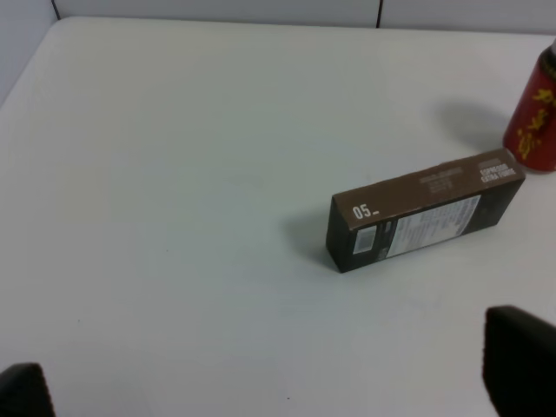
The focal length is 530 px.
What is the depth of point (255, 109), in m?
0.557
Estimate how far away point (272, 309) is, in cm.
40.5
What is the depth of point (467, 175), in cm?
40.4
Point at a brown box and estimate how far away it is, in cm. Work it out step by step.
Position in the image: (426, 208)
Opposite edges: (326, 237), (525, 178)
Size in pixels = sqrt((525 - 326)^2 + (237 - 178)^2) = 208 px
Physical size ≈ 15.9 cm
Distance = focal length * physical size / size in pixels = 530 * 15.9 / 208 = 40.5 cm
